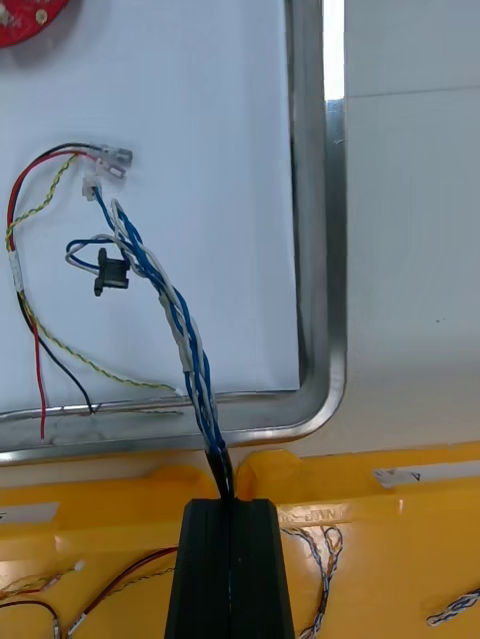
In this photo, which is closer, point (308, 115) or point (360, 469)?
point (308, 115)

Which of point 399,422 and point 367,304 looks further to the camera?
point 399,422

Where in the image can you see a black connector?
[108,271]

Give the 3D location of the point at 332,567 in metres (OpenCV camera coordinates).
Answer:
(0.078, 0.192, 0.301)

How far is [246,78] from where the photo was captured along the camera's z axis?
0.706ft

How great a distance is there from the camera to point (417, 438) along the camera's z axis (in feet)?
0.920

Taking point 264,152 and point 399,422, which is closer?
point 264,152

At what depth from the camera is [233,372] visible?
0.259 meters

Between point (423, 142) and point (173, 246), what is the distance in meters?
0.160

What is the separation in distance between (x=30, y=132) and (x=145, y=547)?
0.778 feet

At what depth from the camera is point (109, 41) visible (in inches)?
8.17

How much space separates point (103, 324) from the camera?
0.809 ft

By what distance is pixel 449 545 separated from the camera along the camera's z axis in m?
0.304

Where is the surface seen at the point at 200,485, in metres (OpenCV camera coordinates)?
(-0.021, 0.112, 0.265)

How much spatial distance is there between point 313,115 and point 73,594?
36.7 centimetres

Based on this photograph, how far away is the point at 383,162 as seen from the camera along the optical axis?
23.3 cm

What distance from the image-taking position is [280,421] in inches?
9.52

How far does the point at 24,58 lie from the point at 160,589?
36.3cm
